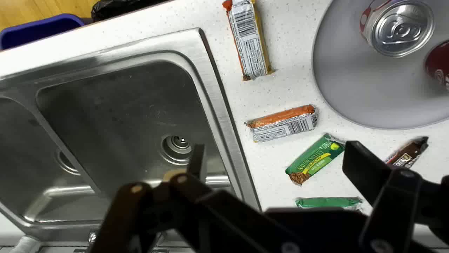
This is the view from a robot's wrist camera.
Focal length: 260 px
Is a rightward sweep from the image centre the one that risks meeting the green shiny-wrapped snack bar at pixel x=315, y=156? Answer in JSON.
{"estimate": "yes"}

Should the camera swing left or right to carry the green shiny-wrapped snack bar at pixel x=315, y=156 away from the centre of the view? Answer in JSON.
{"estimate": "left"}

